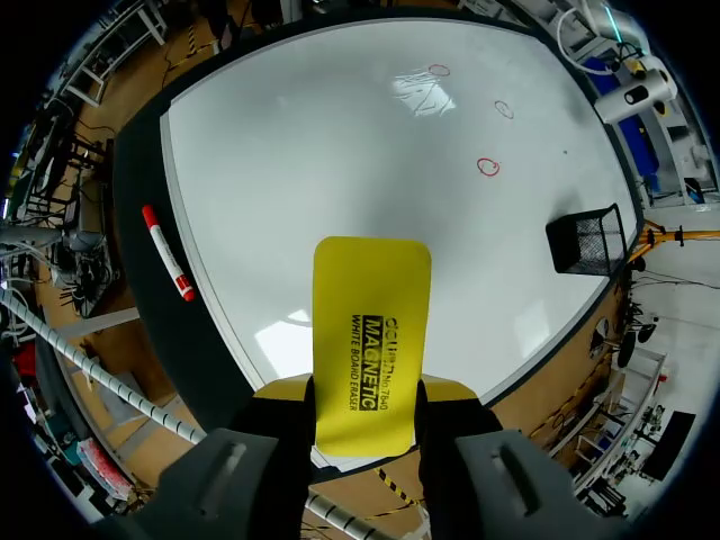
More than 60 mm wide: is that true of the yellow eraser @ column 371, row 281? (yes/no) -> no
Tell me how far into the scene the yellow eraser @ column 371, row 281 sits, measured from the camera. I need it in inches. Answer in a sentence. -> The distance from the camera to the yellow eraser @ column 371, row 281 is 3.7 in.
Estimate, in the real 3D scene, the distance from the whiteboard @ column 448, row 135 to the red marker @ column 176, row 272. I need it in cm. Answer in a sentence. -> The actual distance between the whiteboard @ column 448, row 135 and the red marker @ column 176, row 272 is close to 35.0 cm.
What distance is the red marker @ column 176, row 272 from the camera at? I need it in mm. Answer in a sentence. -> The range from the camera to the red marker @ column 176, row 272 is 204 mm.
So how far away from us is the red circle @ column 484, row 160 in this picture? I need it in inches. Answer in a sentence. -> The red circle @ column 484, row 160 has a depth from the camera of 9.3 in.
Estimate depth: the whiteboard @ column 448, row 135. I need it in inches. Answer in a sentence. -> The distance from the camera to the whiteboard @ column 448, row 135 is 9.1 in.
